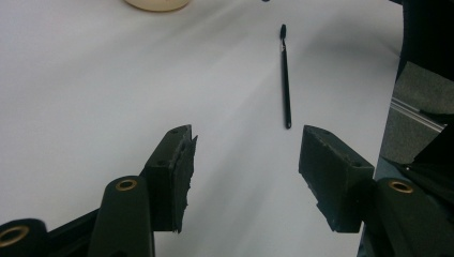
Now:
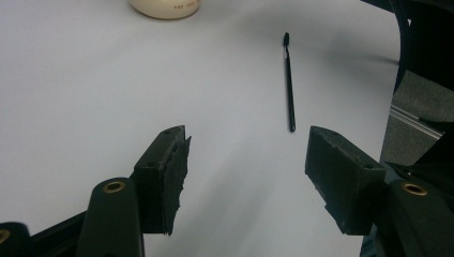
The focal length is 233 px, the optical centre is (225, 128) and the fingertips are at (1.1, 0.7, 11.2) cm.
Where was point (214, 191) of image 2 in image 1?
[212, 190]
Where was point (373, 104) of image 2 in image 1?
[372, 97]
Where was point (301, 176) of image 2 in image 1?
[295, 174]
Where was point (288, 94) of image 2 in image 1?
[284, 90]
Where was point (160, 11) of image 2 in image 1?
[151, 3]
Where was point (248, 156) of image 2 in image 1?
[243, 155]
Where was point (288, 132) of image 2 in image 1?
[284, 129]
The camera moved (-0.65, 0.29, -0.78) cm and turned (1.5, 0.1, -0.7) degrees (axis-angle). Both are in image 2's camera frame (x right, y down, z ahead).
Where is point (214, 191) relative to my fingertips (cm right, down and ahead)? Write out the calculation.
Match in image 1: (212, 190)
Lens distortion: small
Without the rotation = (212, 190) rotated by (-1.5, -0.1, 0.7) degrees = (211, 196)
Shift in y = 196 - 191 = 5 px, too small to triangulate
Depth by eye ≈ 18.1 cm
Right of the camera = (x - centre x) × depth / focal length = (214 - 225) × 18.1 / 233 = -0.9 cm
Down from the camera = (y - centre y) × depth / focal length = (191 - 128) × 18.1 / 233 = 4.9 cm
Offset = (right, down, depth) - fingertips = (-0.9, 4.9, 18.1) - (1.1, 0.7, 11.2) = (-2.0, 4.2, 6.9) cm
Between the fingers? no
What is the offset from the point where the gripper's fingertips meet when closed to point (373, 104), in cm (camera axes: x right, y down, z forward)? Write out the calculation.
Match in image 1: (372, 97)
Lens distortion: small
Without the rotation = (372, 97) rotated by (-1.5, -0.1, 0.7) degrees = (371, 105)
Shift in x = 371 - 373 = -2 px, too small to triangulate
Depth by eye ≈ 27.2 cm
Right of the camera = (x - centre x) × depth / focal length = (373 - 225) × 27.2 / 233 = 17.3 cm
Down from the camera = (y - centre y) × depth / focal length = (104 - 128) × 27.2 / 233 = -2.8 cm
Offset = (right, down, depth) - fingertips = (17.3, -2.8, 27.2) - (1.1, 0.7, 11.2) = (16.2, -3.5, 16.0) cm
Between the fingers? no
